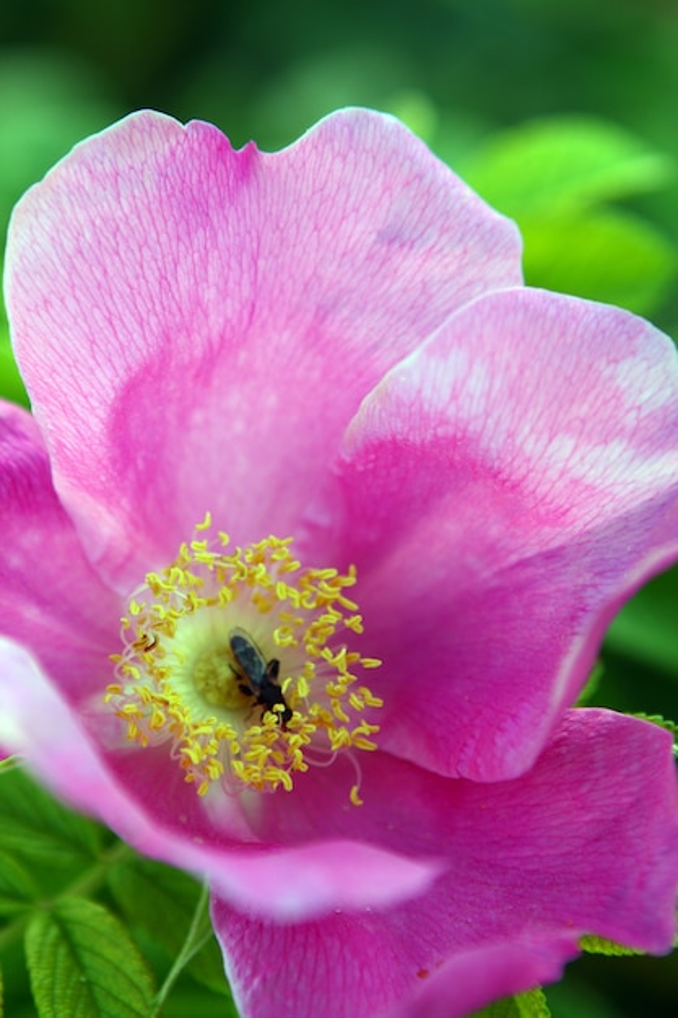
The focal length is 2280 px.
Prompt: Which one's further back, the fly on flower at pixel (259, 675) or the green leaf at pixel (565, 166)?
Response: the green leaf

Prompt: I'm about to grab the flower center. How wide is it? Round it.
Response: ~0.02 metres

